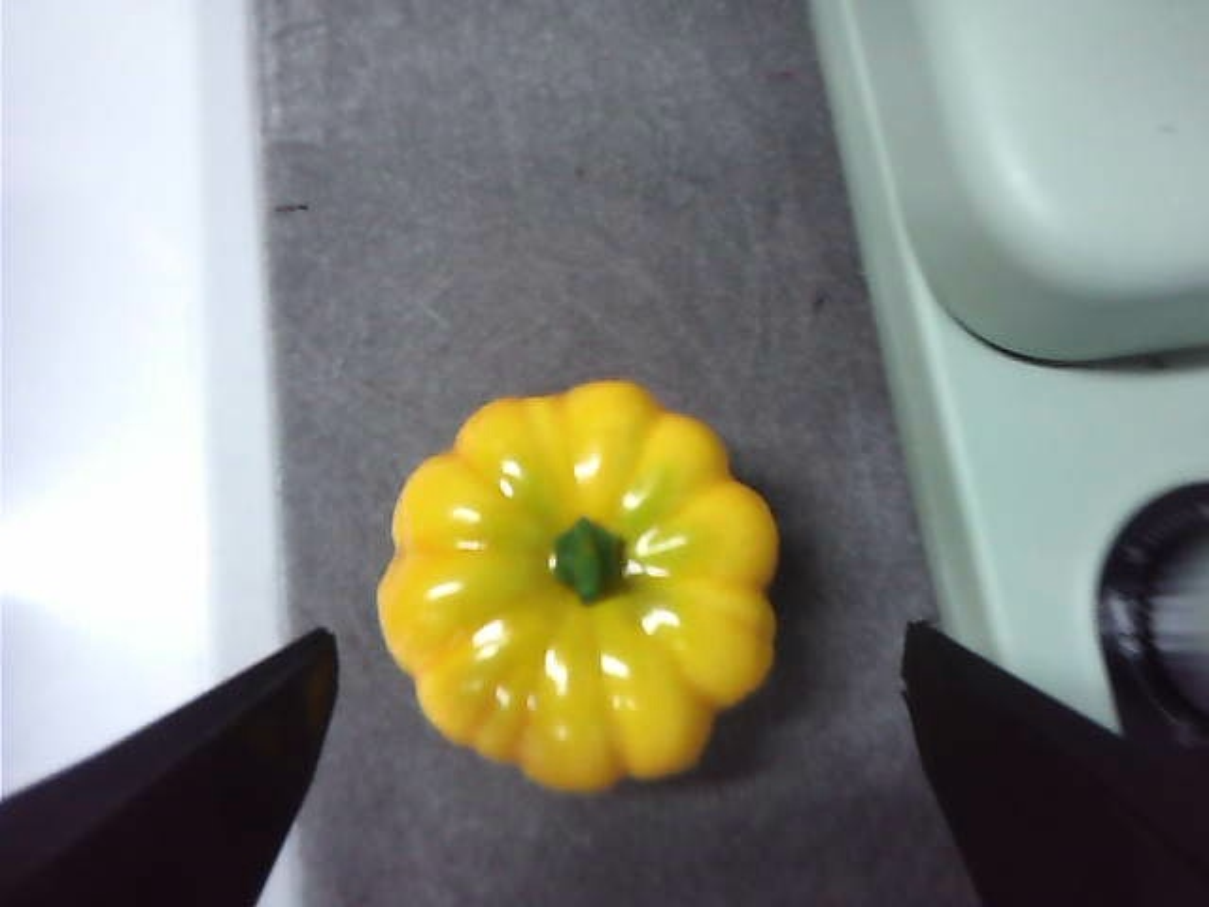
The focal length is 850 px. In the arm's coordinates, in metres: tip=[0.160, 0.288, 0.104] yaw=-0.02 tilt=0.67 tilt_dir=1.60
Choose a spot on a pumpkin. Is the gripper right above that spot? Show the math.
Pumpkin: pixel (580, 584)
Going straight down, the gripper lands at: (629, 665)
Error right in the picture: about -0.008 m
Error up in the picture: about 0.013 m
Picture right, in the arm's axes = (cos(yaw), sin(yaw)) = (cos(-0.02), sin(-0.02)) = (1.000, -0.020)
Picture up, in the arm's axes = (-sin(yaw), cos(yaw)) = (0.020, 1.000)
Move = error right * picture right + error up * picture up = -0.008 * (1.000, -0.020) + 0.013 * (0.020, 1.000) = (-0.008, 0.013) m
New position = tip + move = (0.160, 0.288) + (-0.008, 0.013) = (0.152, 0.301) m
Length of the move = sqrt((-0.008)^2 + 0.013^2) = 0.015 m
Lined up (within 0.02 m)? 0.015 < 0.02, so yes
